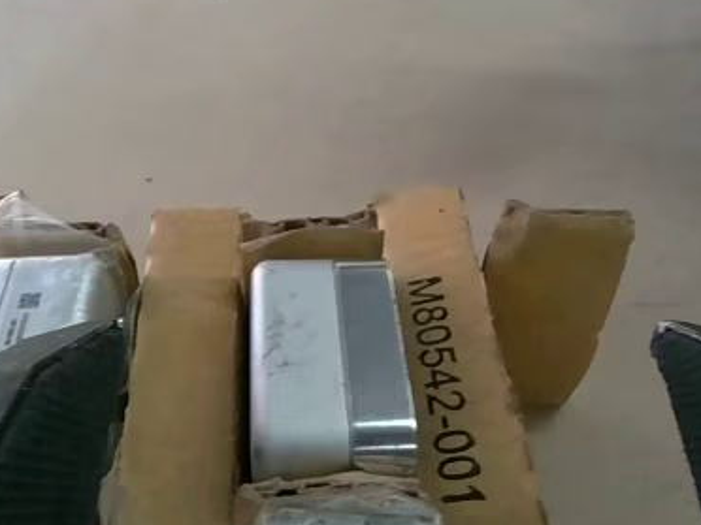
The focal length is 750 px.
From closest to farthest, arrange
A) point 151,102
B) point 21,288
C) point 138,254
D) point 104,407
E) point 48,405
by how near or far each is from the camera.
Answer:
point 48,405 → point 104,407 → point 21,288 → point 138,254 → point 151,102

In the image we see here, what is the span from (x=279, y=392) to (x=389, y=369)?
0.016 meters

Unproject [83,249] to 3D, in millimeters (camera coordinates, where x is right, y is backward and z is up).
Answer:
(-47, -131, 2)

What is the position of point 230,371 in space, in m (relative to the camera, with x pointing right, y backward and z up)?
(-0.019, -0.120, -0.018)

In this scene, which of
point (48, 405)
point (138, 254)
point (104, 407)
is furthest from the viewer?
point (138, 254)

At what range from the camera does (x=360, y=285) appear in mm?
121

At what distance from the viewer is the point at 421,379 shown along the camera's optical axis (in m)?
0.121

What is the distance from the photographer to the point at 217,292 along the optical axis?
131mm

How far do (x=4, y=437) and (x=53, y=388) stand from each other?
0.48 inches

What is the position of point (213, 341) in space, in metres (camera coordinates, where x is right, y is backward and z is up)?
(-0.023, -0.124, -0.013)

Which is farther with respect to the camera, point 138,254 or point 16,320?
point 138,254

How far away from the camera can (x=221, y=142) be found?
0.213 meters

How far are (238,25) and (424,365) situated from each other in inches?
6.88

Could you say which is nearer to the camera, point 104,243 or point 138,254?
point 104,243

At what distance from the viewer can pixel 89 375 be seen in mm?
90

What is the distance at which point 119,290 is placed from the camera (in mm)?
129

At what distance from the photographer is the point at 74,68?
0.239m

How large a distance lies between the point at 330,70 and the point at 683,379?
0.169 meters

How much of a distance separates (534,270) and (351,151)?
0.089 metres

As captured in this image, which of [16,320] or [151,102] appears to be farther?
[151,102]

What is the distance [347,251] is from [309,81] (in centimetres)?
10.9

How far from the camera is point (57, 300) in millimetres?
119

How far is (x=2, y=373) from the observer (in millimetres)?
74
